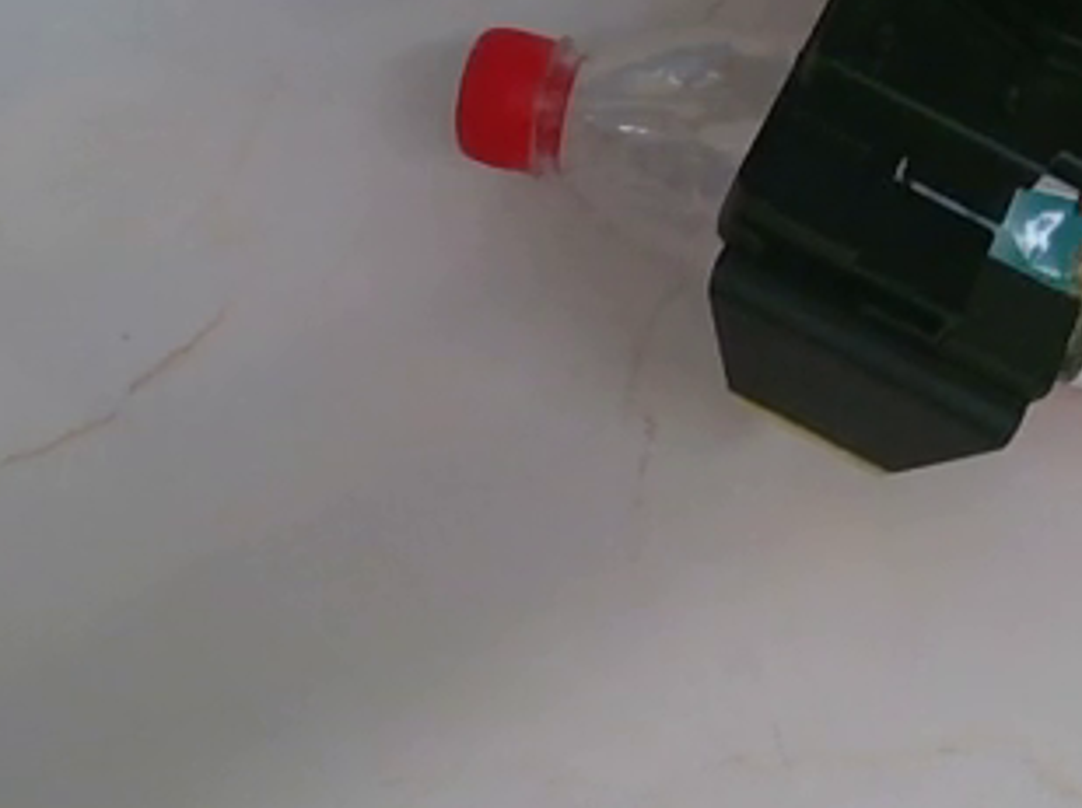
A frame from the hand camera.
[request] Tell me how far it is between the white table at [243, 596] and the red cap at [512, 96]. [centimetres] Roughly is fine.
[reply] 13 cm
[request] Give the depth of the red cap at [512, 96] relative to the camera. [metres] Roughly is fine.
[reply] 0.31 m
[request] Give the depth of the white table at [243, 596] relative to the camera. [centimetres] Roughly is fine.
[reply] 30 cm
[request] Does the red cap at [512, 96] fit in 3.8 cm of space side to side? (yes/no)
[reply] yes
